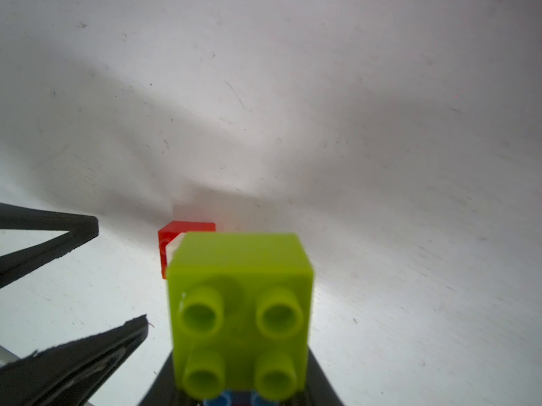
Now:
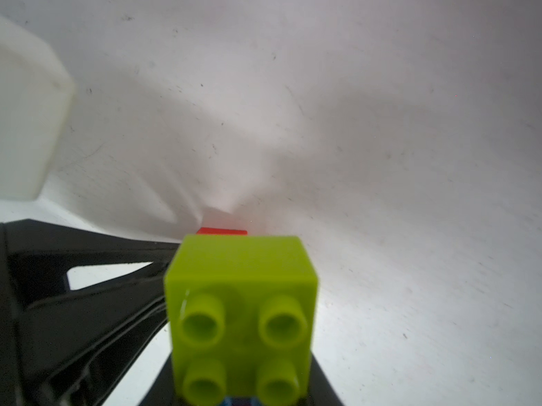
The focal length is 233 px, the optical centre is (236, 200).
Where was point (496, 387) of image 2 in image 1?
[446, 371]
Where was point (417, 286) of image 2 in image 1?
[362, 272]
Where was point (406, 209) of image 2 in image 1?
[345, 196]
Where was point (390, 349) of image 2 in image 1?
[342, 334]
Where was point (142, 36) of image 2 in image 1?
[96, 41]
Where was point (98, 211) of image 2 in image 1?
[67, 205]
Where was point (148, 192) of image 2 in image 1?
[110, 186]
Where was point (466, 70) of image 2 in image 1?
[390, 61]
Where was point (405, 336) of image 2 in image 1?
[355, 321]
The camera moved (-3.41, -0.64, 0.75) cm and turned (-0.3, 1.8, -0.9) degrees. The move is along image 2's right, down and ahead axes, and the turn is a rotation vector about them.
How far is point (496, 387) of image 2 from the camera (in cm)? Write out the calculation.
In image 1: (446, 371)
Lens distortion: small, but non-square pixels can throw off triangulation
Estimated depth: about 14.2 cm
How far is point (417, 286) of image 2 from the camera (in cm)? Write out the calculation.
In image 1: (362, 272)
Lens distortion: small, but non-square pixels can throw off triangulation
Estimated depth: about 13.5 cm
